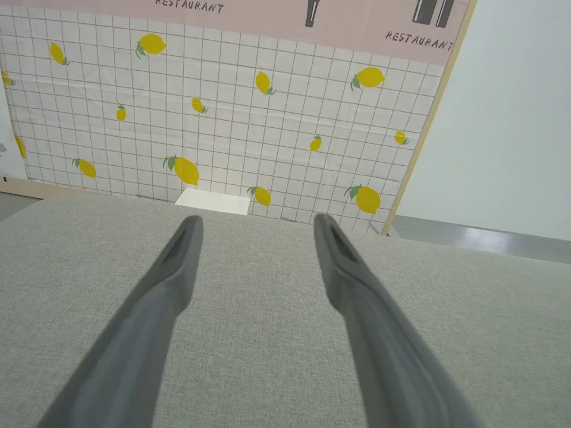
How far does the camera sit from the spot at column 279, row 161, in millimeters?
906 mm
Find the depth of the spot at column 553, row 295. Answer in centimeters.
40.5 cm
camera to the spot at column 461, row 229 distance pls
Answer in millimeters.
1256 mm
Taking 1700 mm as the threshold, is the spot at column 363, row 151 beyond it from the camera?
No
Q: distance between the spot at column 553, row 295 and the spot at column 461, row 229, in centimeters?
92.5 cm
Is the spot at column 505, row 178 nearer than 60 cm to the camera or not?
No
